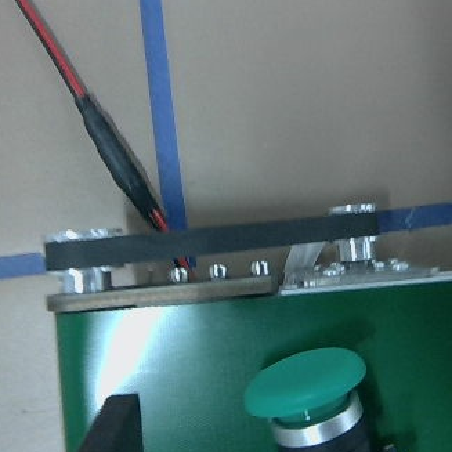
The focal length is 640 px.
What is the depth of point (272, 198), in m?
0.291
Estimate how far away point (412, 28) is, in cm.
29.5
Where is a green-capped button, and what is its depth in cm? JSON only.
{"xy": [303, 387], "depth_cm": 21.0}
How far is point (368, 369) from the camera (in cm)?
21.6
